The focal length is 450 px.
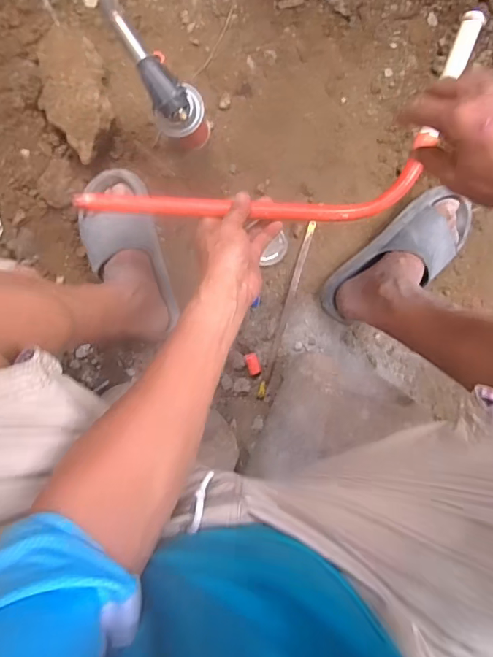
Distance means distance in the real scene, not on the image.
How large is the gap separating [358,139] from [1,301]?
0.604 meters

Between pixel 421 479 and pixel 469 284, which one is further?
pixel 469 284

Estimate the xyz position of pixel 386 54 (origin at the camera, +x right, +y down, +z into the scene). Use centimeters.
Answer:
(23.8, -47.0, 70.7)

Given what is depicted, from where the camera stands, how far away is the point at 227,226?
0.466 metres

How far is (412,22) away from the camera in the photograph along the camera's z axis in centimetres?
70.2

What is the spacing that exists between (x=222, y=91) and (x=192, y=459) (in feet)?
1.864

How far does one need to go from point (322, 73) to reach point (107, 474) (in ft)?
2.232

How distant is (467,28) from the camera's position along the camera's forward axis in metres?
0.475

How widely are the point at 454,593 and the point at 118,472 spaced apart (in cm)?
28.5

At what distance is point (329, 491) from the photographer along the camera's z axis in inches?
18.71

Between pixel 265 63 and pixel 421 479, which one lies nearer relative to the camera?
pixel 421 479

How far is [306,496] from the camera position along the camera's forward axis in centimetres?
47.8

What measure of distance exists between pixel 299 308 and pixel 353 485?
34.3cm

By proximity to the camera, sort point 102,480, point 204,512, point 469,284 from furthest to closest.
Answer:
point 469,284, point 204,512, point 102,480

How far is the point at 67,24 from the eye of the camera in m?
0.621

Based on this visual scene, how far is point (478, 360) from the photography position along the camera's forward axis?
0.500 m

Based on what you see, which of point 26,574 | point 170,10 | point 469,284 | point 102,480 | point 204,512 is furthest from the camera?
point 469,284

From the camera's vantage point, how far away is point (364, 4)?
0.681 meters

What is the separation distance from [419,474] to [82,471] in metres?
0.292

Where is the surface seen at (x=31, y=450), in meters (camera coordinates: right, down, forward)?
(-0.168, 0.090, 0.364)

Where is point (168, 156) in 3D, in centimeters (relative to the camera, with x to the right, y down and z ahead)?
(-12.8, -28.6, 69.7)

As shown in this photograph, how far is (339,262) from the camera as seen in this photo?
2.478 feet

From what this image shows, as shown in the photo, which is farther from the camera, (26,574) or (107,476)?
(107,476)
